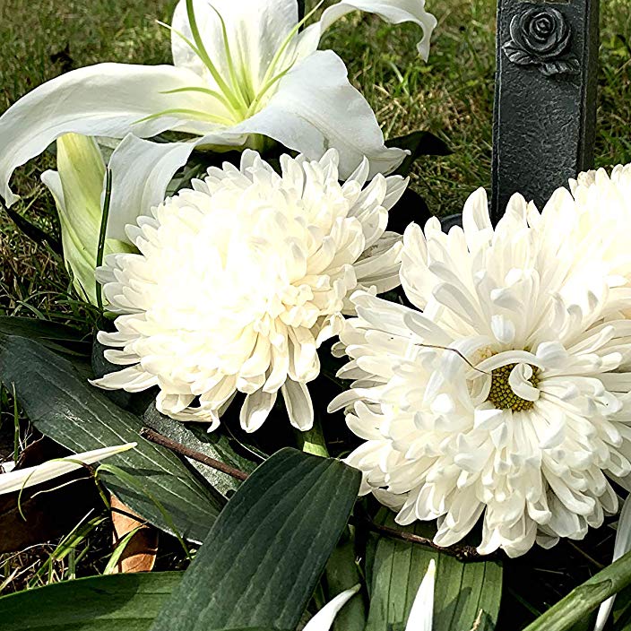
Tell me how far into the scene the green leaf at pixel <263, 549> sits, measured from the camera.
Approximately 525 millimeters.
